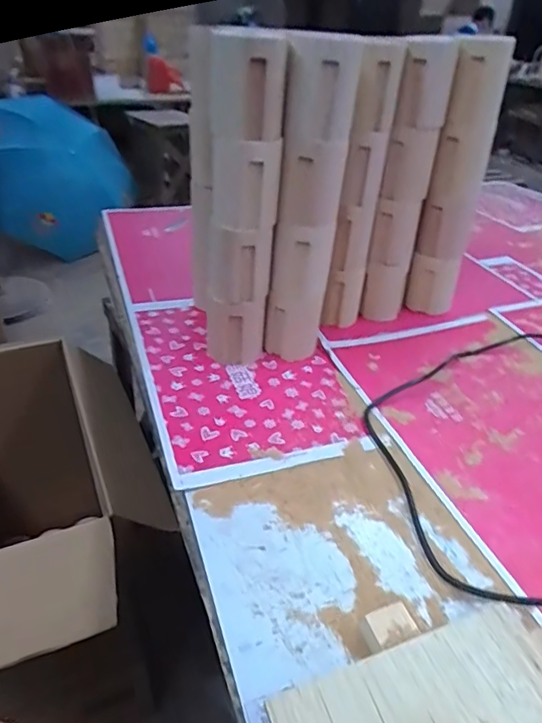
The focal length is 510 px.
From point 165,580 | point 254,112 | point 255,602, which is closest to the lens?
point 255,602

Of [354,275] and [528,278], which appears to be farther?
[528,278]

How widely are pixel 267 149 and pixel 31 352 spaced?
2.042 ft

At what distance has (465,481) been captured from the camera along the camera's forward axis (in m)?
0.571

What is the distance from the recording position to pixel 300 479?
55.7cm

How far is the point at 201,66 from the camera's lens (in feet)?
2.060

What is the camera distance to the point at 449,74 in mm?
700

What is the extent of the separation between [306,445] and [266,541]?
140 mm

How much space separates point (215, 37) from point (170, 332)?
1.324 ft

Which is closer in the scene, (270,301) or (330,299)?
(270,301)

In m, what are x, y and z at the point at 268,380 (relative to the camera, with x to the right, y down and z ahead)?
(-0.004, 0.025, 0.699)

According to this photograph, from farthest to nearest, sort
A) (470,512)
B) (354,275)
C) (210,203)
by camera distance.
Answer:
(354,275)
(210,203)
(470,512)

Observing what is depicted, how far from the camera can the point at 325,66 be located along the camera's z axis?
570 mm

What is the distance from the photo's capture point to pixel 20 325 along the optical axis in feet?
6.806

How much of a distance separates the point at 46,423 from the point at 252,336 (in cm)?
51.9

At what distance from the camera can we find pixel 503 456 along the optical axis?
60.7 cm

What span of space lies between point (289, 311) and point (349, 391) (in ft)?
0.462

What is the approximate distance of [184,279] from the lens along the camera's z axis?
135.6 centimetres

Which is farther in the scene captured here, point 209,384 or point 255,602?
point 209,384

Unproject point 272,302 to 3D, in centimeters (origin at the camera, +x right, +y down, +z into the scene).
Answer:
(0.2, -8.1, 70.7)

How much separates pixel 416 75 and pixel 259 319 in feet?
1.278

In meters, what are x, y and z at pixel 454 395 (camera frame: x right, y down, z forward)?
(0.250, 0.046, 0.700)

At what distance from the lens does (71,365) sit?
0.998 metres
